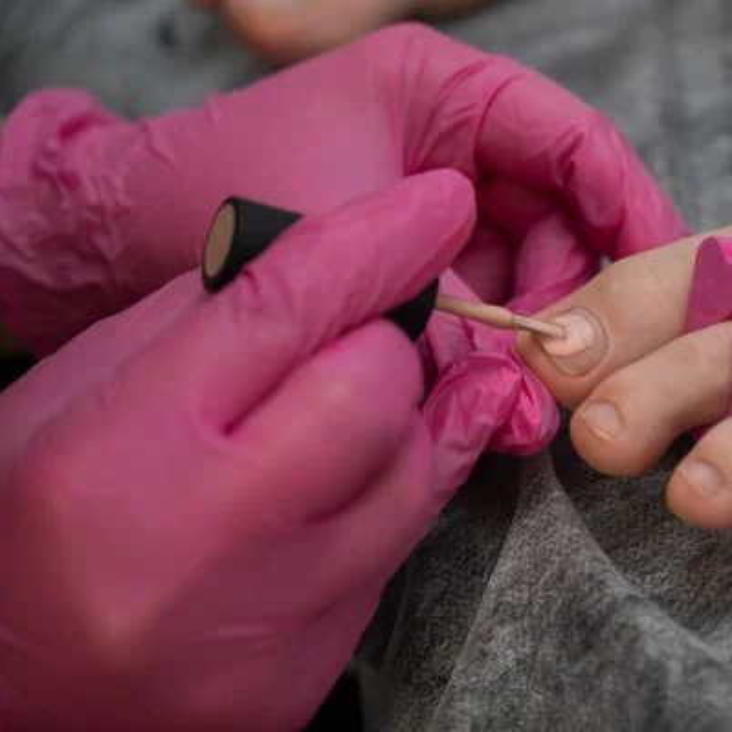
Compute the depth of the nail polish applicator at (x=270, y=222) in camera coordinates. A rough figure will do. 13 in
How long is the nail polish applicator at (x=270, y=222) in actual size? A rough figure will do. 3 in
